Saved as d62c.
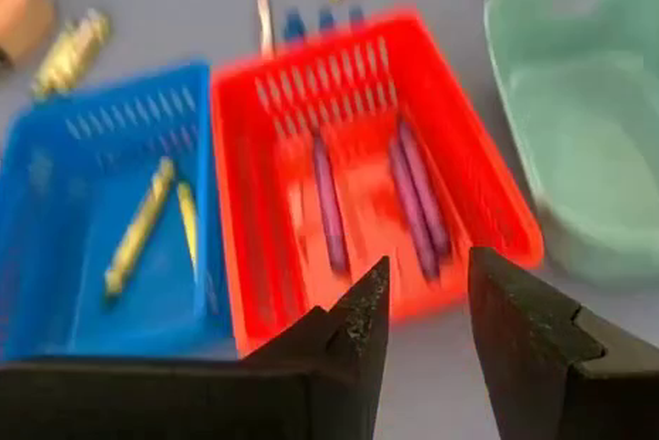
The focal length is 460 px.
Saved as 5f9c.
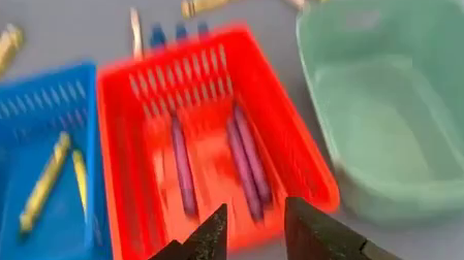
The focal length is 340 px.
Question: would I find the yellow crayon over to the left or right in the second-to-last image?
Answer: left

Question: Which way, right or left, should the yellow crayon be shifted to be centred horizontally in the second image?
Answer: right

